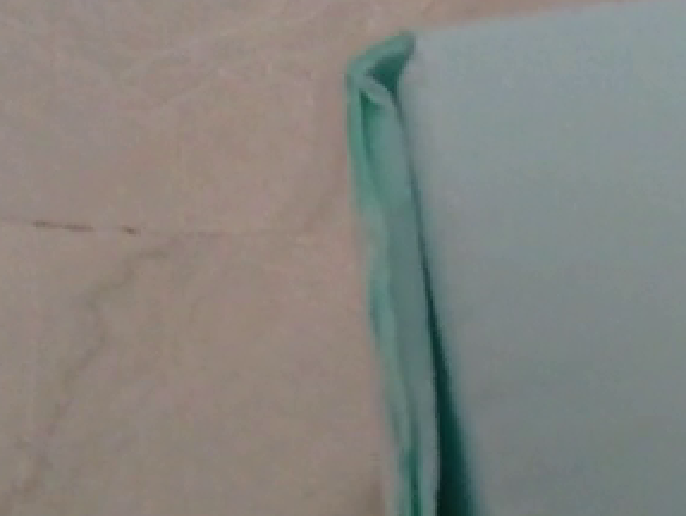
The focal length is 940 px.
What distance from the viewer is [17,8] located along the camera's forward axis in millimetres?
193

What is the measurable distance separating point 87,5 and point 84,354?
0.237 feet

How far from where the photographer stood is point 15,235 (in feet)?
0.560

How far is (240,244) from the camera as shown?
174 mm

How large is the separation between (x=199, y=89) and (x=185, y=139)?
0.012 metres

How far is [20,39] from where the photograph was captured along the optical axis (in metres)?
0.190

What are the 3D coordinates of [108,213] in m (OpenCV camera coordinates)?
(-0.041, -0.007, 0.174)

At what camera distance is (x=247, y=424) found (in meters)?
0.158

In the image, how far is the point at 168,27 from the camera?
0.637 feet

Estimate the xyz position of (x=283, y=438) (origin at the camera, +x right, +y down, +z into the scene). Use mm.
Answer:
(-10, 30, 157)

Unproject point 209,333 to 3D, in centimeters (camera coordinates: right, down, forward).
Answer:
(-2.3, 1.3, 16.5)

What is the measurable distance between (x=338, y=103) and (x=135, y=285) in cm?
5.4

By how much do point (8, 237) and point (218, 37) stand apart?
0.186ft

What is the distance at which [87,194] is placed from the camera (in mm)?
176

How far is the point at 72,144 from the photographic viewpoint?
180 mm

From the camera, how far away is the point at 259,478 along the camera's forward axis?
154 millimetres
